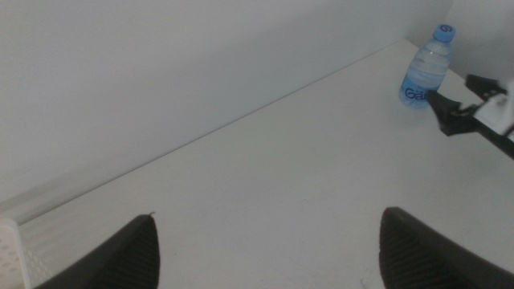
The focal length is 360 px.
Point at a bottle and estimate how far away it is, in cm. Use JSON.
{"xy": [425, 67], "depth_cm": 64.0}
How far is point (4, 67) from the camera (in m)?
0.409
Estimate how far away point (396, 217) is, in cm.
10.7
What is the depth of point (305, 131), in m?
0.715
